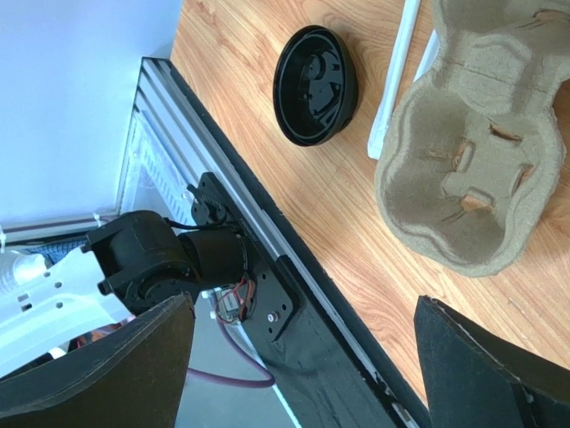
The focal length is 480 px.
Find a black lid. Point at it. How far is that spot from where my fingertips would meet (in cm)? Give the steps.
Where the fingertips would meet: at (301, 308), depth ≈ 14.9 cm
Black lid: at (314, 78), depth ≈ 39.0 cm
Ahead = object depth − fingertip depth = 39.0 − 14.9 = 24.1 cm
Right of the fingertips ≈ 1.0 cm
Down from the fingertips ≈ -15.9 cm
Straight-line distance = √(ahead² + right² + down²) = √(24.1² + 1.0² + (-15.9)²) = 28.9 cm
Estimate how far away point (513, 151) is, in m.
0.28
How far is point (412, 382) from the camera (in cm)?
37.6
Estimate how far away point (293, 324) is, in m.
0.47
